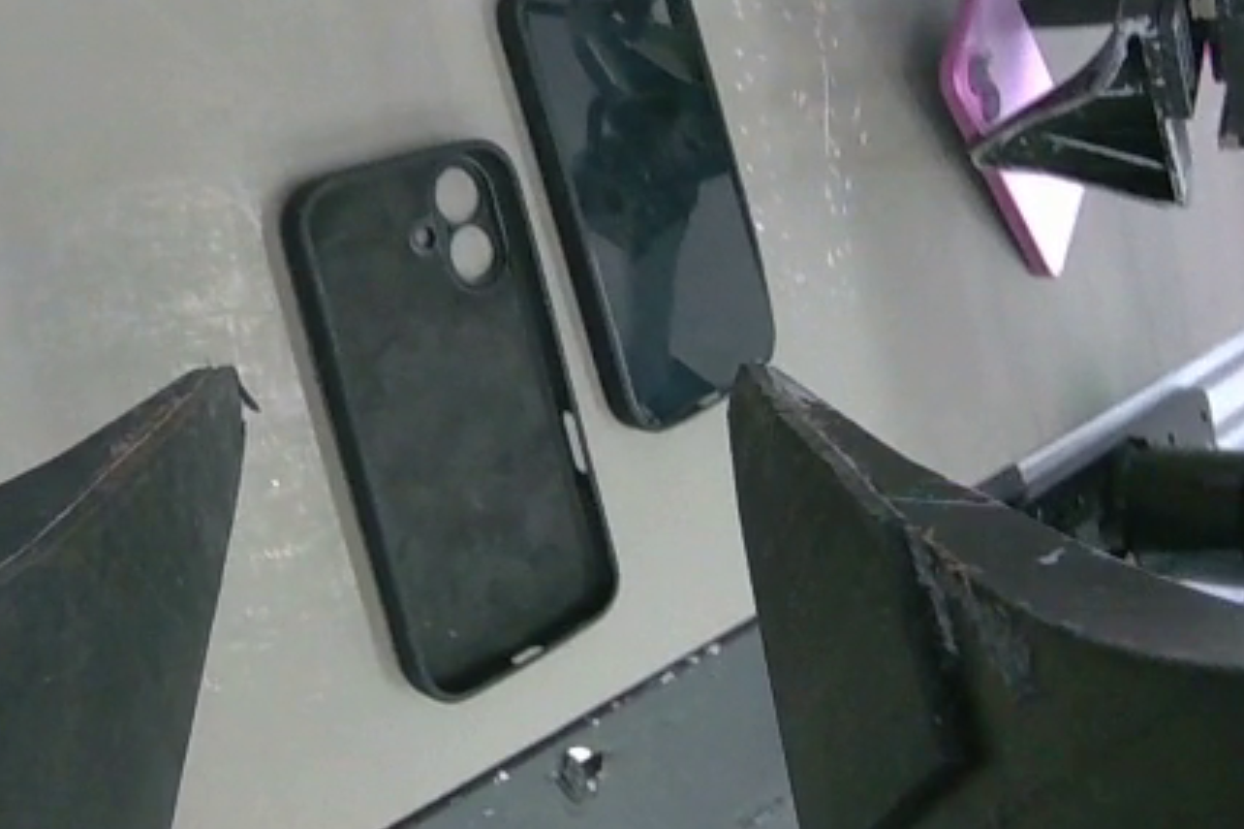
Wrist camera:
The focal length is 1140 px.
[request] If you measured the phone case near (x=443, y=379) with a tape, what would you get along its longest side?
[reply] 0.154 m
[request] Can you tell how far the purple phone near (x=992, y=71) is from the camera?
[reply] 0.465 m
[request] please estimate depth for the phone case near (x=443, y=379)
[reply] 0.327 m
